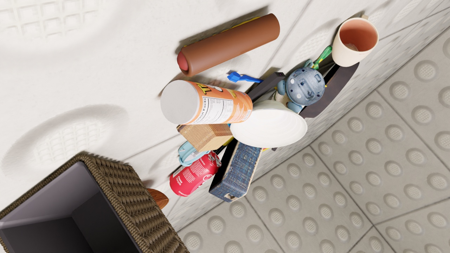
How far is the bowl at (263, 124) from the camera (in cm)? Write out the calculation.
Edges: (229, 126), (307, 126)
True span parallel to the image plane ≈ 18.3 cm
Span in the image = 307 − 229 = 78 px
Focal length ≈ 320 px
Depth = focal length × true span / span in the image = 320 × 18.3 / 78 = 75.1 cm
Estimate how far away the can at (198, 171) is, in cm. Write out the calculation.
Edges: (172, 190), (217, 154)
True span parallel to the image plane ≈ 15.5 cm
Span in the image = √((217 − 172)² + (190 − 154)²) = 58 px
Depth = focal length × true span / span in the image = 320 × 15.5 / 58 = 85.5 cm
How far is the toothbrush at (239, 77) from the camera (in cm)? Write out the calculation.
Edges: (229, 73), (260, 82)
True span parallel to the image plane ≈ 6.1 cm
Span in the image = √((260 − 229)² + (82 − 73)²) = 32 px
Depth = focal length × true span / span in the image = 320 × 6.1 / 32 = 61.0 cm
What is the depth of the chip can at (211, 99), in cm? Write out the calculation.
Edges: (160, 103), (252, 103)
True span parallel to the image plane ≈ 15.4 cm
Span in the image = 252 − 160 = 92 px
Depth = focal length × true span / span in the image = 320 × 15.4 / 92 = 53.6 cm
